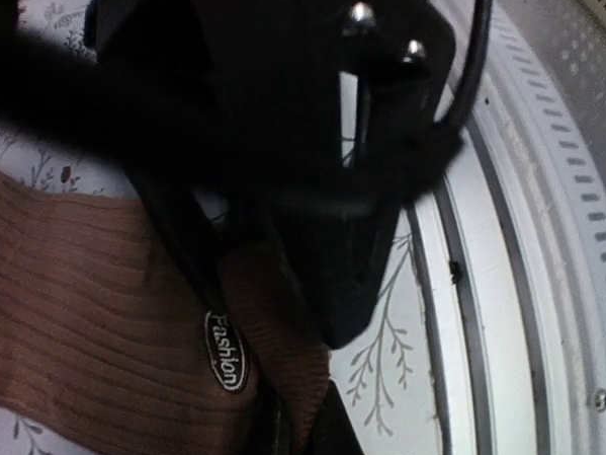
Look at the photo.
How far away from the viewer does pixel (556, 279) sit?
Answer: 4.7in
i need the depth for pixel (149, 403)
Answer: 3.6in
Roughly how far is pixel (520, 322) from pixel (553, 103) in the actual scene?
Answer: 5.5in
Measure pixel (102, 409) to pixel (556, 279), straight line.
Answer: 7.1in
How far back from the lens is pixel (394, 279)?
Answer: 4.6in
hey which is further back, pixel (102, 409) or pixel (520, 322)
Answer: pixel (520, 322)
